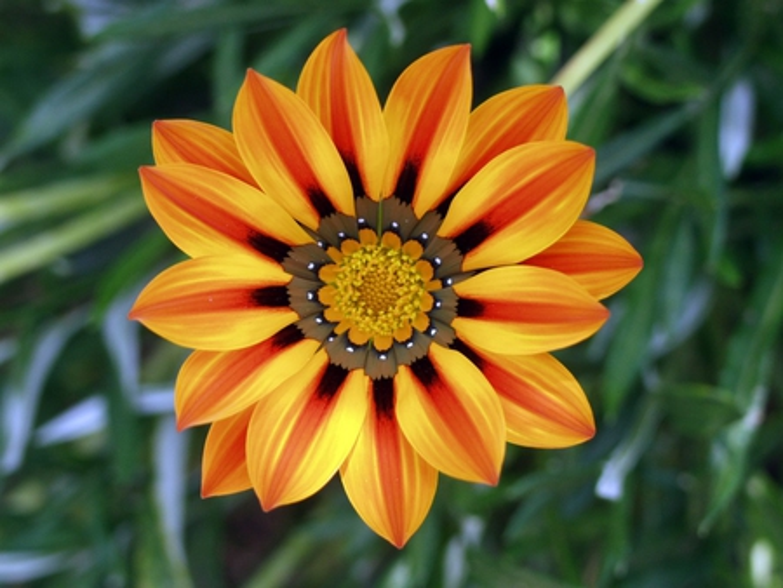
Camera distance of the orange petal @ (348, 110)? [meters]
0.206 m
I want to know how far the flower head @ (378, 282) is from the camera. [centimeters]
22.9 cm
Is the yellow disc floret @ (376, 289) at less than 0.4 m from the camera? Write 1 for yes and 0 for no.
1
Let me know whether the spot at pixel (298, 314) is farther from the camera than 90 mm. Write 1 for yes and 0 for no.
1
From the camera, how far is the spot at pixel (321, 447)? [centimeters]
21.4 cm
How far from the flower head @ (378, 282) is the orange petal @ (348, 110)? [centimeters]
3.4 cm
